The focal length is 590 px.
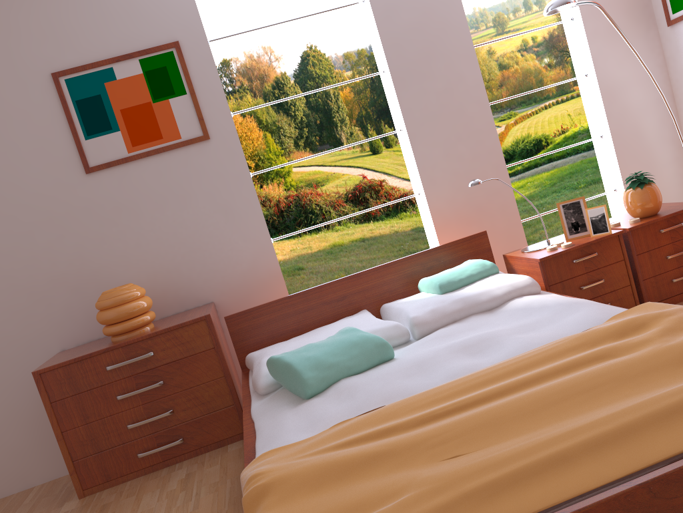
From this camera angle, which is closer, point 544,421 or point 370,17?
point 544,421

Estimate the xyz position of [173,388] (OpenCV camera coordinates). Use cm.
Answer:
(-78, 61, 273)

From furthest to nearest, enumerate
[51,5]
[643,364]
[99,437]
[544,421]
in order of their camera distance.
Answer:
[51,5] > [99,437] > [643,364] > [544,421]

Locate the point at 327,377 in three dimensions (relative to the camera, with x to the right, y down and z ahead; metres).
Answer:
(-0.05, 0.43, 2.12)

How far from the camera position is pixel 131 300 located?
2.77 metres

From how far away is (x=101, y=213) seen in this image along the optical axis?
119 inches

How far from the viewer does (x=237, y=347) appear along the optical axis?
293cm

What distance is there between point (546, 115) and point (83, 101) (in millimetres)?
3895

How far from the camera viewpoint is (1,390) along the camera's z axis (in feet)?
9.79

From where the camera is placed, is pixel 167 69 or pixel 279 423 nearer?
pixel 279 423

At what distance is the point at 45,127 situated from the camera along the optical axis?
9.68ft

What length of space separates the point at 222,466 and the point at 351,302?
38.9 inches

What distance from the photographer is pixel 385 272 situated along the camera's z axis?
9.96 feet

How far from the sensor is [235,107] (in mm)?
5114

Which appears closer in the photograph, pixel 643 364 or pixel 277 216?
pixel 643 364

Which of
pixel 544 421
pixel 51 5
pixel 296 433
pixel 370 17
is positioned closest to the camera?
pixel 544 421

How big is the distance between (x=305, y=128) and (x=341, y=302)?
2655 millimetres

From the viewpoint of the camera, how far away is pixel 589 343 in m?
1.74

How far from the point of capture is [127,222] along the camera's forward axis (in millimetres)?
3045

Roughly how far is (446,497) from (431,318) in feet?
4.31

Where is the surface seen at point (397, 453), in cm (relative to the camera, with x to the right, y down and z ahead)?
(14, 48, 145)

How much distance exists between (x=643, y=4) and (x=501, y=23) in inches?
72.6

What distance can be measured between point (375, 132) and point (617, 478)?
4.47m
